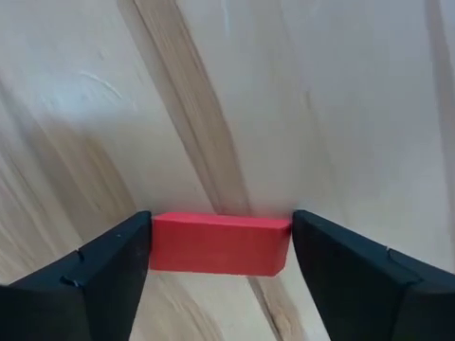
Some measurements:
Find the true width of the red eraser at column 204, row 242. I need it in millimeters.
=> ~19 millimeters.
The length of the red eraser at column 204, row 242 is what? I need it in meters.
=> ~0.044 meters.
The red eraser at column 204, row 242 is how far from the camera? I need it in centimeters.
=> ~9.7 centimeters.
